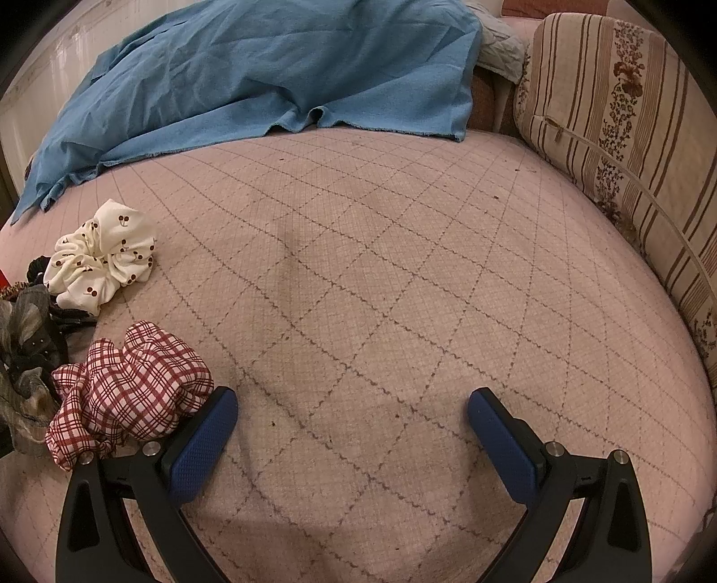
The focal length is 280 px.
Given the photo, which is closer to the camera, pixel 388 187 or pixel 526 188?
pixel 388 187

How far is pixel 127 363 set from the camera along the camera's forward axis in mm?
81

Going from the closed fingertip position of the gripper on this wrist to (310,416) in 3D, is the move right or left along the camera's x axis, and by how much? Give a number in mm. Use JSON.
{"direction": "left", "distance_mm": 19}

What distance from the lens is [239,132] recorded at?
310mm

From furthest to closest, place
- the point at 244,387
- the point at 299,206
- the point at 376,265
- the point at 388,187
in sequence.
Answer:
the point at 388,187, the point at 299,206, the point at 376,265, the point at 244,387

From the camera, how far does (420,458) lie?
0.314ft

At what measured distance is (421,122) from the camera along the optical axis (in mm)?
333

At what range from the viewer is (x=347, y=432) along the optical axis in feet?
0.336

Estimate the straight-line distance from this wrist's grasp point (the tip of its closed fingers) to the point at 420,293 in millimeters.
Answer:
61

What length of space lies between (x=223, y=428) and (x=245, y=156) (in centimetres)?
28.8

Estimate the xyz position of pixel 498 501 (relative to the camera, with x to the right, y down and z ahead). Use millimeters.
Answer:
(60, 78, 82)

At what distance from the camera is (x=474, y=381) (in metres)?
0.116

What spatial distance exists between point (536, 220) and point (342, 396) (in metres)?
0.234

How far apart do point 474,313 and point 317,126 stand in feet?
1.118

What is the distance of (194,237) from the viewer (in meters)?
0.174

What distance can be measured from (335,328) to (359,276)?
3.7 centimetres

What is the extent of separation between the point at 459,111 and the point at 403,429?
0.438 m

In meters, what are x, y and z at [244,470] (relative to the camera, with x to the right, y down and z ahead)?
(-0.043, 0.063, 0.090)

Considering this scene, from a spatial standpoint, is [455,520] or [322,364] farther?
[322,364]

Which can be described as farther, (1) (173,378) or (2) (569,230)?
(2) (569,230)

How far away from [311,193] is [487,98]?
18.52 inches

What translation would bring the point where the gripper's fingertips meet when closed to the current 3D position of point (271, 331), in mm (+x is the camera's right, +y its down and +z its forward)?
(-41, -26, 1)

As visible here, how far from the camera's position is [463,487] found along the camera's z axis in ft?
0.286

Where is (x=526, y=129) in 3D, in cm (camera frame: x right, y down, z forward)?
(32.8, -34.5, 36.2)

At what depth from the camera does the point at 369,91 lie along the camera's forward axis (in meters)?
0.331

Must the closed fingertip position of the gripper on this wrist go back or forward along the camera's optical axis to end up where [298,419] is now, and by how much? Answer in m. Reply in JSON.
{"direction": "back", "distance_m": 0.024}

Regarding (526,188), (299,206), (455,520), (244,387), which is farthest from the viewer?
(526,188)
